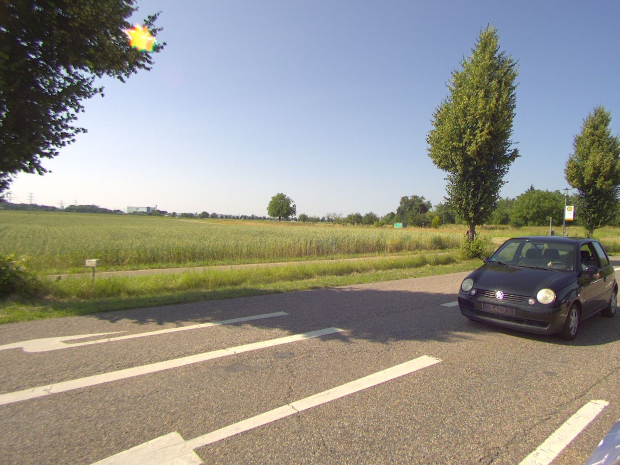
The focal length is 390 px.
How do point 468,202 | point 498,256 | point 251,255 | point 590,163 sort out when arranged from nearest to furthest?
point 498,256
point 251,255
point 468,202
point 590,163

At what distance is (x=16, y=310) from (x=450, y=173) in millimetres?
17710

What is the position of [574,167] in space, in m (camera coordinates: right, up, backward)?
(21.74, 5.13, -31.13)

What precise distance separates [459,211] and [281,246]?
923 centimetres

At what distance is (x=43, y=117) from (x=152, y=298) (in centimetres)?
455

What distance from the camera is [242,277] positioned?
449 inches

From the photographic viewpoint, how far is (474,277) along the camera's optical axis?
6128 mm

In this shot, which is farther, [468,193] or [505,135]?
[468,193]

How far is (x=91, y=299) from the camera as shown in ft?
25.5

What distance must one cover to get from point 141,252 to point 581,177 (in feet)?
109

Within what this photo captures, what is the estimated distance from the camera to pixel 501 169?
19021 millimetres

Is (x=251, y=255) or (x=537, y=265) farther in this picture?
(x=251, y=255)

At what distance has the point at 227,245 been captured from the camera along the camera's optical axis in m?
17.1

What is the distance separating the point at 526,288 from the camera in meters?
5.42

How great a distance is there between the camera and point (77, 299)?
326 inches

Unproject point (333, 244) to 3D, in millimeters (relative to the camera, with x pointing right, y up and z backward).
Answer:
(1294, -637, -21314)

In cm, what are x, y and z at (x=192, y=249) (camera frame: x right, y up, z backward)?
(-478, -69, -1602)

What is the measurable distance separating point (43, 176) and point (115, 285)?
2757 millimetres

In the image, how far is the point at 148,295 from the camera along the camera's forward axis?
9.28 metres

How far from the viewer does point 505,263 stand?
23.7ft

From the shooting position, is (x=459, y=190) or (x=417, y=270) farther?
(x=459, y=190)

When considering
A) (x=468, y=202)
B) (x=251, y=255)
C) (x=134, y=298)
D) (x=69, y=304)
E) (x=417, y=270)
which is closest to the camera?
(x=69, y=304)

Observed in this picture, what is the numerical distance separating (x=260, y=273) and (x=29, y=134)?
6503mm
